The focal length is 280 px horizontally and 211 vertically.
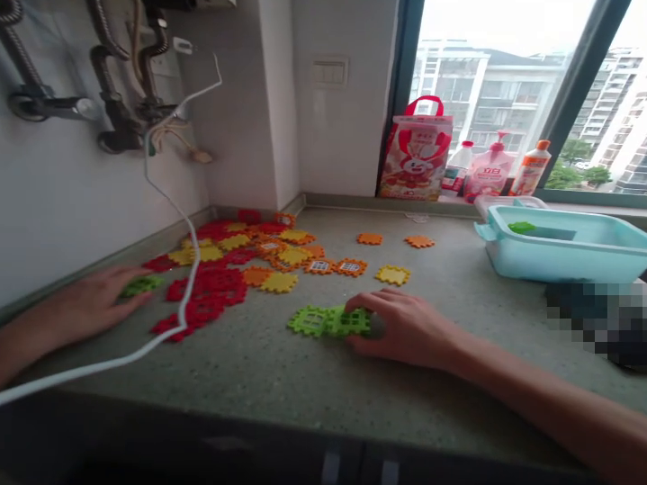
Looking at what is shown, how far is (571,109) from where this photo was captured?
583mm

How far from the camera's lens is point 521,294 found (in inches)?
17.27

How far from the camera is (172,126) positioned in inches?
19.43

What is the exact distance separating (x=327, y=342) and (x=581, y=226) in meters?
0.560

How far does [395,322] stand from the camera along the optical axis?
1.077 ft

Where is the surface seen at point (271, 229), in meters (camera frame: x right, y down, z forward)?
(-0.115, -0.042, 0.648)

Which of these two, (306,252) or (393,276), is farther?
(306,252)

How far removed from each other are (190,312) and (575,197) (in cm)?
107.9

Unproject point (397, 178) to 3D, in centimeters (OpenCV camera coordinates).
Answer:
(20.0, -22.5, 70.3)

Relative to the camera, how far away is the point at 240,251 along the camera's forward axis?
1.880 feet

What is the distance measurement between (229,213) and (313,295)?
384 mm

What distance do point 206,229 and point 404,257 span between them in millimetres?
447

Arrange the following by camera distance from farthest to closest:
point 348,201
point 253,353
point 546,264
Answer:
point 348,201 > point 546,264 > point 253,353

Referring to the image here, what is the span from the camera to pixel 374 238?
611mm

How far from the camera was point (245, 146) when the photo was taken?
0.591 metres

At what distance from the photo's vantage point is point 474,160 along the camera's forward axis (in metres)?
0.706

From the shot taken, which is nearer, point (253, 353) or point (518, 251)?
point (253, 353)

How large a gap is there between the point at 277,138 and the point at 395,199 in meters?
0.397

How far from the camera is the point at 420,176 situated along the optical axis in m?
0.678

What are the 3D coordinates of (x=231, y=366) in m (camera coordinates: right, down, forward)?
(-0.100, 0.179, 0.360)

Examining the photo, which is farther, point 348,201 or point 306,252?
point 348,201

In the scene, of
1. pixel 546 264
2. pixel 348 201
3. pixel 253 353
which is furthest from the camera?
pixel 348 201

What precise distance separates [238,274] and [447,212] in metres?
0.588
